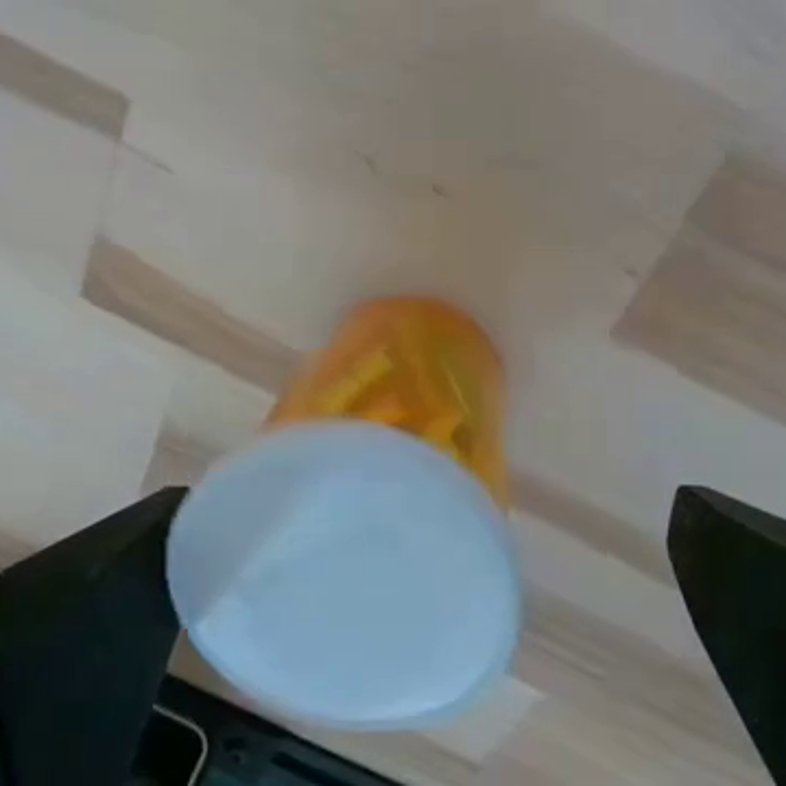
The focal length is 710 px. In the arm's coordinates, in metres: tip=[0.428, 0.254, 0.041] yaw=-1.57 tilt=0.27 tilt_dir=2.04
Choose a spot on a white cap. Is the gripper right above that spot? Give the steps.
White cap: at (208, 590)
Spot straight below the gripper: (438, 517)
Gap right in the image ≈ -0.026 m
Gap up in the image ≈ 0.003 m
Image right, in the arm's axes = (cos(yaw), sin(yaw)) = (cos(-1.57), sin(-1.57)) = (0.001, -1.000)
Image up, in the arm's axes = (-sin(yaw), cos(yaw)) = (1.000, 0.001)
Move = gap right × image right + gap up × image up = -0.026 × (0.001, -1.000) + 0.003 × (1.000, 0.001) = (0.003, 0.026) m
Target = tip + move = (0.428, 0.254) + (0.003, 0.026) = (0.431, 0.280) m
Length of the move = √(0.003² + 0.026²) = 0.026 m
Lined up (within 0.02 m)? 0.026 ≥ 0.02, so no
